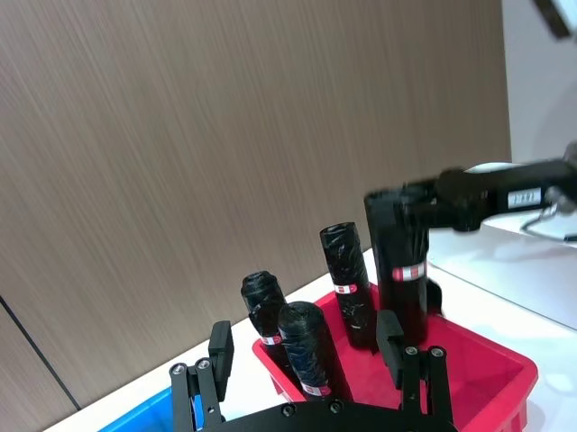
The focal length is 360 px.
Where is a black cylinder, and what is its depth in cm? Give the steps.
Location: (307, 341)
Edge pixels: (290, 362), (334, 346)
Size in pixels = √((334 − 290)² + (362 − 346)²) = 47 px
Physical size ≈ 4.1 cm
Distance = focal length × physical size ÷ size in pixels = 360 × 4.1 ÷ 47 = 31.4 cm
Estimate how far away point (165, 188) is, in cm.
51.4
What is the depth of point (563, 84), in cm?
69.7
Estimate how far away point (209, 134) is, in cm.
52.8
